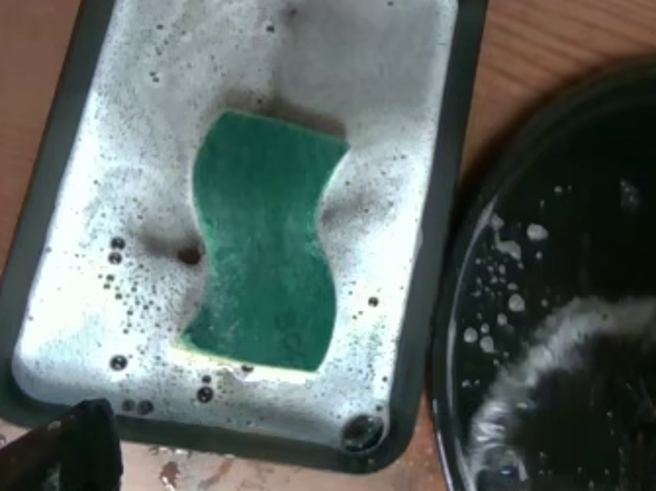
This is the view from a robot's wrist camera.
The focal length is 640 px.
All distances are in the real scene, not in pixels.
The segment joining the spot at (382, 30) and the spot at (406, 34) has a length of 0.013 meters.
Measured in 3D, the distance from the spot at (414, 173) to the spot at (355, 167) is 0.032 meters.
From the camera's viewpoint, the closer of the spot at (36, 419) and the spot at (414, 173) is the spot at (36, 419).
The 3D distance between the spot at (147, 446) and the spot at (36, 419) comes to 0.055 meters.
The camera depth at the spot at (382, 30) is 0.337 meters.
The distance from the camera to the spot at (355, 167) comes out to 0.329 meters.
